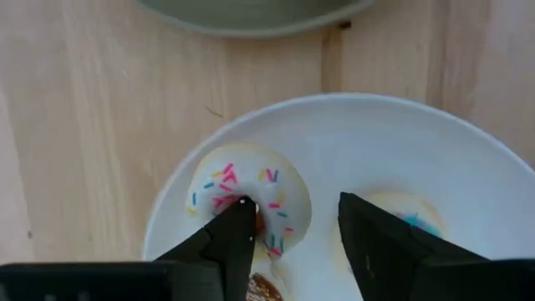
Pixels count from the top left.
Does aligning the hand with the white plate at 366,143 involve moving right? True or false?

true

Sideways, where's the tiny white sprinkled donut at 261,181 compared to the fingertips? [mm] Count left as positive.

13

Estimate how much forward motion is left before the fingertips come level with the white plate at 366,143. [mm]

21

